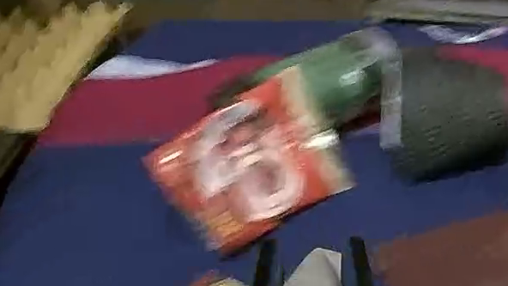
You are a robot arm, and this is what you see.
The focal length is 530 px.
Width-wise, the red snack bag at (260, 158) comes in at 71 mm.
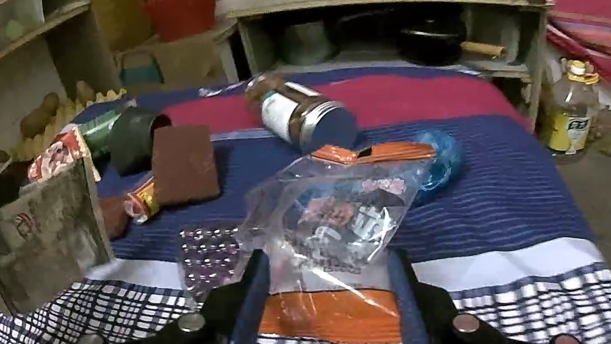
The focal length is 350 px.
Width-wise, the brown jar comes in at 56 mm.
